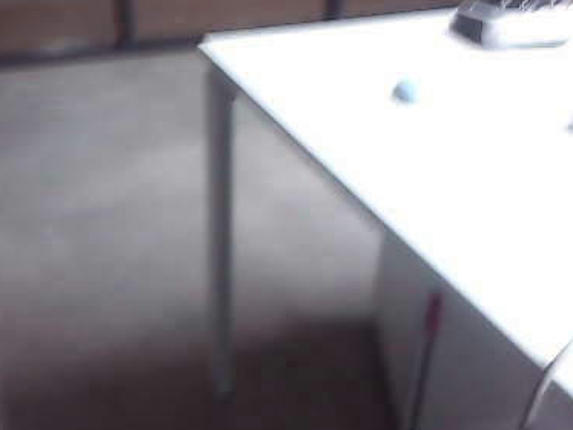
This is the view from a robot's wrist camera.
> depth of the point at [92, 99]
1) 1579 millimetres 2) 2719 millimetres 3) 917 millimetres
2)
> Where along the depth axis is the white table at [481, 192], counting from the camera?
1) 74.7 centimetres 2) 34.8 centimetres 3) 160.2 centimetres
1)
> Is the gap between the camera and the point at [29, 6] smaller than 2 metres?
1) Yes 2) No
2)
